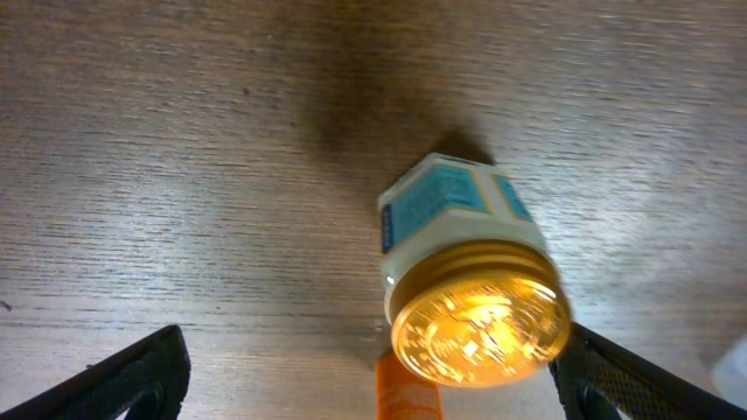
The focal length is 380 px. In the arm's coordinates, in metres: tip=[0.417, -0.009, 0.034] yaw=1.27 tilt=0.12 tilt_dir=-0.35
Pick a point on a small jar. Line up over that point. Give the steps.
Small jar: at (479, 310)
Going straight down, the gripper lands at: (372, 239)
Gap right in the picture ≈ 0.021 m
Gap up in the picture ≈ 0.022 m, ignoring height (the point only appears below the landing spot because of the viewpoint)
Picture right, in the arm's axes = (cos(yaw), sin(yaw)) = (cos(1.27), sin(1.27)) = (0.296, 0.955)
Picture up, in the arm's axes = (-sin(yaw), cos(yaw)) = (-0.955, 0.296)
Move = gap right * picture right + gap up * picture up = 0.021 * (0.296, 0.955) + 0.022 * (-0.955, 0.296) = (-0.015, 0.027) m
New position = tip + move = (0.417, -0.009) + (-0.015, 0.027) = (0.402, 0.018) m
Length of the move = sqrt((-0.015)^2 + 0.027^2) = 0.031 m
Lined up before moving (within 0.02 m)? 0.031 >= 0.02, so no
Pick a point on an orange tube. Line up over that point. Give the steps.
Orange tube: at (409, 397)
Going straight down, the gripper lands at: (372, 239)
Gap right in the picture ≈ 0.015 m
Gap up in the picture ≈ -0.061 m
Picture right, in the arm's axes = (cos(yaw), sin(yaw)) = (cos(1.27), sin(1.27)) = (0.296, 0.955)
Picture up, in the arm's axes = (-sin(yaw), cos(yaw)) = (-0.955, 0.296)
Move = gap right * picture right + gap up * picture up = 0.015 * (0.296, 0.955) + (-0.061) * (-0.955, 0.296) = (0.063, -0.004) m
New position = tip + move = (0.417, -0.009) + (0.063, -0.004) = (0.480, -0.013) m
Length of the move = sqrt(0.063^2 + (-0.004)^2) = 0.063 m
Lined up before moving (within 0.02 m)? 0.063 >= 0.02, so no
